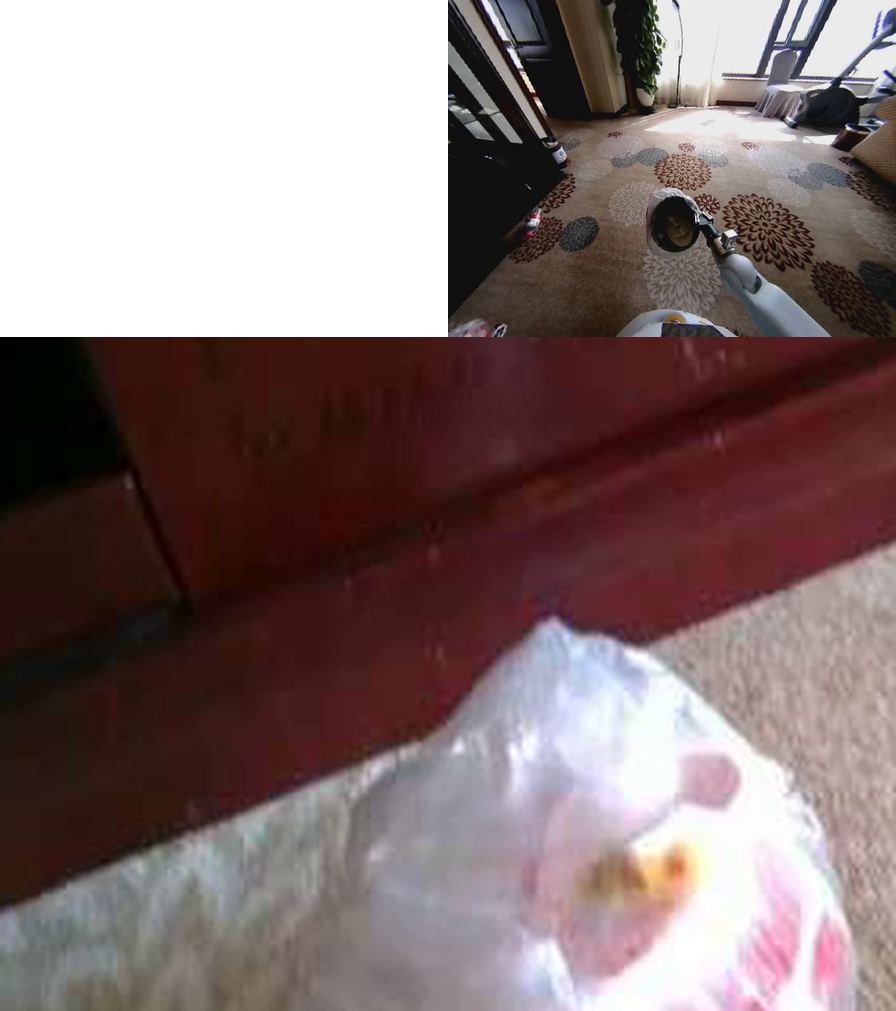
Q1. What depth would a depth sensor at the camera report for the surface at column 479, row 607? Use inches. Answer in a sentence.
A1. From where the picture was taken, the surface at column 479, row 607 is about 20.4 inches away.

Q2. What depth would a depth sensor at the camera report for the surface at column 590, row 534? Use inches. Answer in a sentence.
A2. From where the picture was taken, the surface at column 590, row 534 is about 20.0 inches away.

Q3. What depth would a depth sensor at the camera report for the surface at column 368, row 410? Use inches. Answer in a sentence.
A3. From where the picture was taken, the surface at column 368, row 410 is about 19.6 inches away.

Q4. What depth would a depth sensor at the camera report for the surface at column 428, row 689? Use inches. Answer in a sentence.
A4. From where the picture was taken, the surface at column 428, row 689 is about 20.9 inches away.

